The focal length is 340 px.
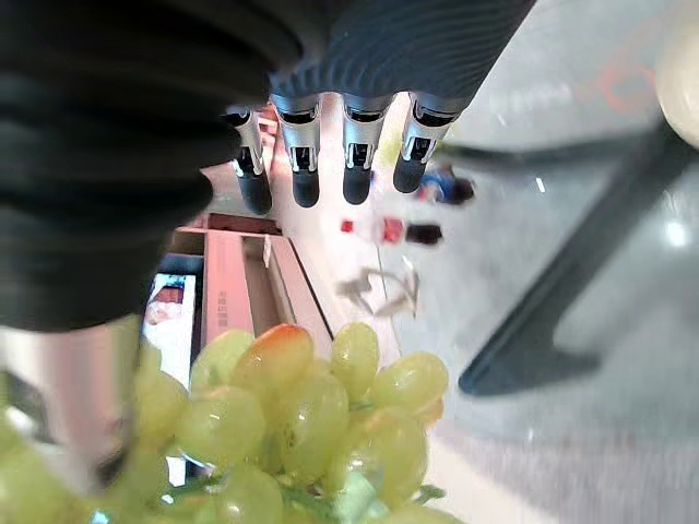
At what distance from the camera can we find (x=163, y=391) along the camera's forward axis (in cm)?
7.2

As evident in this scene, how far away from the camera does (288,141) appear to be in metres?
0.154

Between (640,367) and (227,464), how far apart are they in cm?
54.9

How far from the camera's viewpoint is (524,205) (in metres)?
0.562

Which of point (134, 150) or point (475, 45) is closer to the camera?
point (134, 150)

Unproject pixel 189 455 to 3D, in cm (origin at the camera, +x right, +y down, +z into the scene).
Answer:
(-2.9, 3.5, 7.0)

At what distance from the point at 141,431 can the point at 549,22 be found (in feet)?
2.429

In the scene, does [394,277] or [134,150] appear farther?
[394,277]

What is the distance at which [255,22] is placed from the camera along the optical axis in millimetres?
46

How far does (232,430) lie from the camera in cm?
7.1

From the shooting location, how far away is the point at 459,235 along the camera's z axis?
27.15 inches

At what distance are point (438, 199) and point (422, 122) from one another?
479mm

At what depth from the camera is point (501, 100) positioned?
2.009 feet

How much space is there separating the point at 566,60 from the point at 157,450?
26.95 inches

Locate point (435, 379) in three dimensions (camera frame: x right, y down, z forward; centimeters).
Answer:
(3.1, 3.1, 10.7)

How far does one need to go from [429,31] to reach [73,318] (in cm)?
8.3

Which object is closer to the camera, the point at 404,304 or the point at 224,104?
the point at 224,104

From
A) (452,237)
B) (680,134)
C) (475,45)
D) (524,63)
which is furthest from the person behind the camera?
(452,237)

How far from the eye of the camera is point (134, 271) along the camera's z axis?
48mm

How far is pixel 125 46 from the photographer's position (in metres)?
0.036

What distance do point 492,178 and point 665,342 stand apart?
1.143 ft

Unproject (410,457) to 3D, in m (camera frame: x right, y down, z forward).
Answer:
(0.017, 0.039, 0.077)

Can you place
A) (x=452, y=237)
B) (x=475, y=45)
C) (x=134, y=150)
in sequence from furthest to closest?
(x=452, y=237) > (x=475, y=45) > (x=134, y=150)
